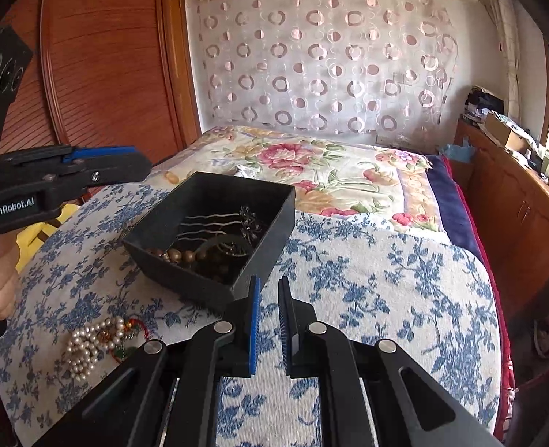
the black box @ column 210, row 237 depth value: 23.8 centimetres
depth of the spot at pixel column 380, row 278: 19.9 centimetres
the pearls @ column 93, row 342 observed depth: 14.3 centimetres
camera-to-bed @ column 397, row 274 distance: 20.0 centimetres
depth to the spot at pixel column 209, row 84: 185.6 centimetres
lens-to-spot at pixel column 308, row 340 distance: 7.5 centimetres
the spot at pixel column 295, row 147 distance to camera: 115.9 centimetres
